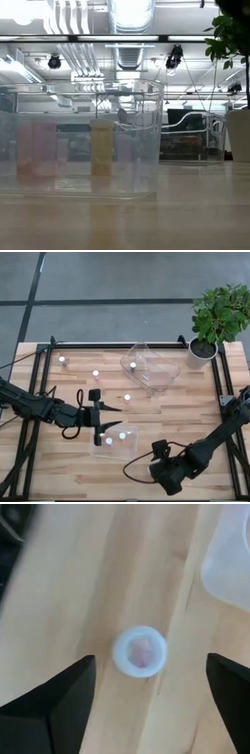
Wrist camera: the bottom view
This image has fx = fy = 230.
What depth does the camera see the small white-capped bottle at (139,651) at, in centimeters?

18

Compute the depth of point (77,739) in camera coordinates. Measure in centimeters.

8

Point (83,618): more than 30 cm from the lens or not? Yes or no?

no

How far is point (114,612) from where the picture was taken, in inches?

7

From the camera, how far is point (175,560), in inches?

8

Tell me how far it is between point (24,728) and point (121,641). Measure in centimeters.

13

